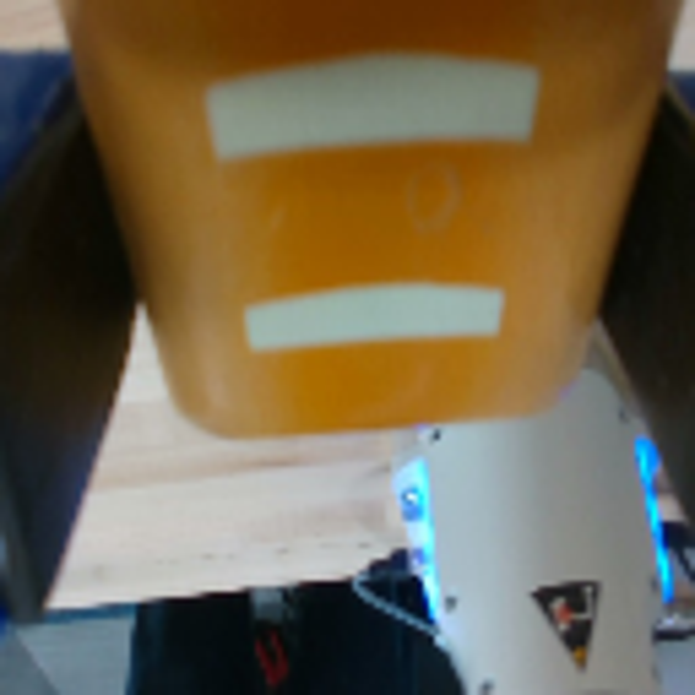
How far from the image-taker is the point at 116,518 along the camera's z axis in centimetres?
52.7

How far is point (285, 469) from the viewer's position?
1.617 ft

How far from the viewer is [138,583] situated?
57.9 centimetres

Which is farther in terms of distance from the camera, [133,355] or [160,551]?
[160,551]

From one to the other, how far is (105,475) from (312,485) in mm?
151

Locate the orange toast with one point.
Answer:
(366, 203)

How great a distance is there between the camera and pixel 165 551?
1.812 feet

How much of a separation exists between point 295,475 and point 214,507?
7.2cm

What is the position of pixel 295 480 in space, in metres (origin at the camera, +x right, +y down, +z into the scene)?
(-0.039, 0.075, 0.499)

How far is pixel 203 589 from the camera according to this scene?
58.5cm

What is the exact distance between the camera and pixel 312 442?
1.563ft

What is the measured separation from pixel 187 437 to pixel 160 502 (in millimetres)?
67

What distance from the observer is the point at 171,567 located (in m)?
0.566

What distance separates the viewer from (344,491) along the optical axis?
0.507m

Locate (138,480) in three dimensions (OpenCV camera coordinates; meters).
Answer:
(-0.156, 0.075, 0.500)

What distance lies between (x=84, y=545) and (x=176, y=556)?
2.88 inches
